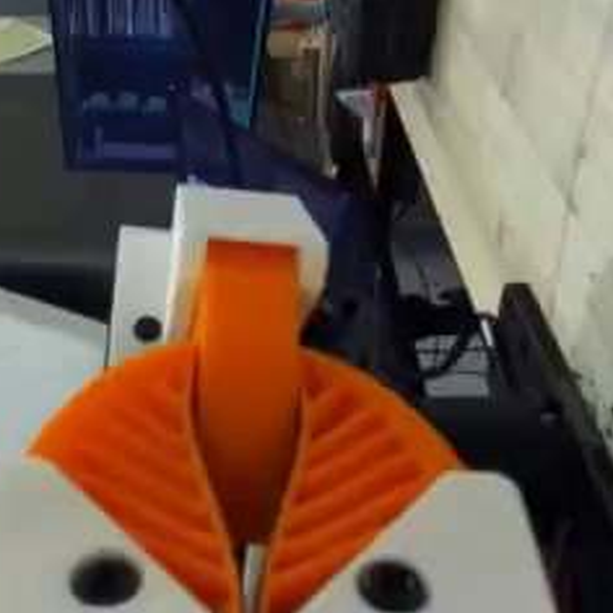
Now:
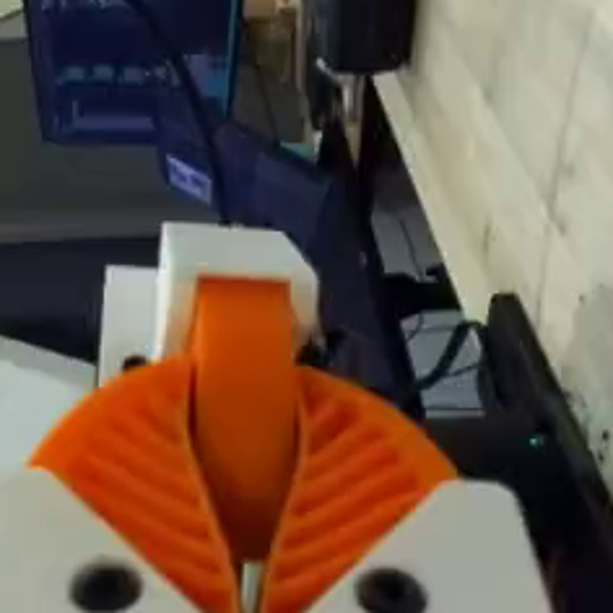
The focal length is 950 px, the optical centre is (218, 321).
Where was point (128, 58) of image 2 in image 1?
[153, 88]
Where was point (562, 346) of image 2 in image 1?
[572, 327]
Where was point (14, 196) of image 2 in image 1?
[35, 227]
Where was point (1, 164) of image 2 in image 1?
[23, 195]
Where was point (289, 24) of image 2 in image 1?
[312, 63]
